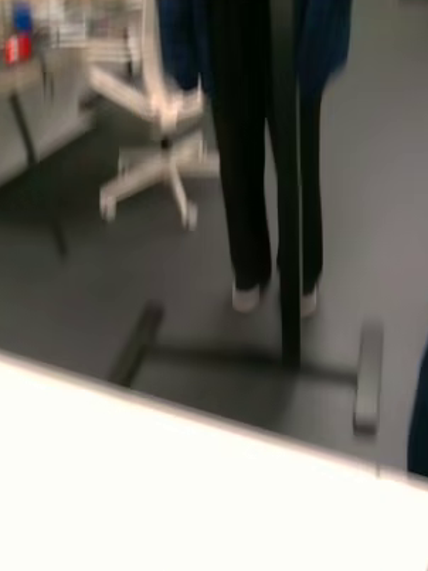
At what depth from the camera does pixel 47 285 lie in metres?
2.076

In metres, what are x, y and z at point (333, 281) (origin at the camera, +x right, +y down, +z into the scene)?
(0.401, -0.013, 1.895)

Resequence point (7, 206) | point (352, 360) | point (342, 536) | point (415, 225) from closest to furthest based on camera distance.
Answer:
1. point (342, 536)
2. point (352, 360)
3. point (415, 225)
4. point (7, 206)

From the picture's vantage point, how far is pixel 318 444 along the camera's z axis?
140.3 centimetres

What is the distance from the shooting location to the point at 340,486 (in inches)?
19.96

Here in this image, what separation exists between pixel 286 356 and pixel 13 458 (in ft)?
3.600

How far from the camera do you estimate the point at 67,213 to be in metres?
2.497

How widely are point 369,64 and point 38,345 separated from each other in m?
2.748

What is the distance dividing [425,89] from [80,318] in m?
2.328

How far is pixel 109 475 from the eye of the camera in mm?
539

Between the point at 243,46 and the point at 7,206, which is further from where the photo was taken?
the point at 7,206

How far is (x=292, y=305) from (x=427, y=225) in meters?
0.905

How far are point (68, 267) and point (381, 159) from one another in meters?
1.451

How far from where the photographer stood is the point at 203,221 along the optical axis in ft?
7.576

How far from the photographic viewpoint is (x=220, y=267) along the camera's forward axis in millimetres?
2044

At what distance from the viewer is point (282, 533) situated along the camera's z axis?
476mm

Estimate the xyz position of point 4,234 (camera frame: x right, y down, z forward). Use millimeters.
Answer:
(-919, -224, 2415)

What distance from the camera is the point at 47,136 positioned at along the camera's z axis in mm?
2971

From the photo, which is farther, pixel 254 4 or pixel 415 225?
pixel 415 225

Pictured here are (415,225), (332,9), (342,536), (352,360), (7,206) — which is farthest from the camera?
(7,206)

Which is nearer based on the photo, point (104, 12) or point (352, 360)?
point (352, 360)

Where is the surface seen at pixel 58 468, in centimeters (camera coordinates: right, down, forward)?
(-15.7, 18.5, 55.1)

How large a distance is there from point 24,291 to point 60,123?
4.363 ft
